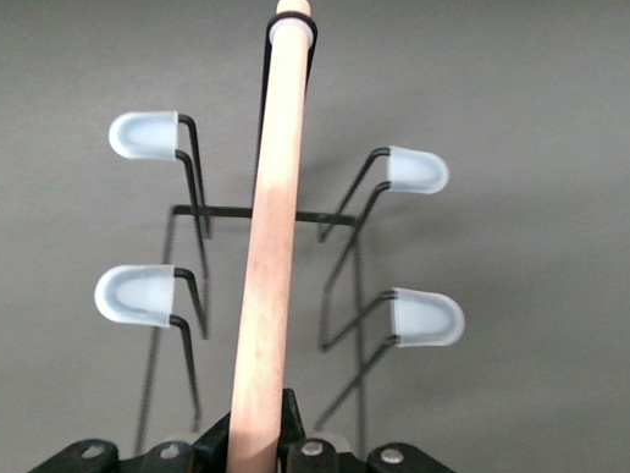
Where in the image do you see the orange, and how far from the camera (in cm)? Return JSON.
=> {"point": null, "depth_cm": null}
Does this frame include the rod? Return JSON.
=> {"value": true}
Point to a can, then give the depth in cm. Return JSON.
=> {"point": null, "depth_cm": null}
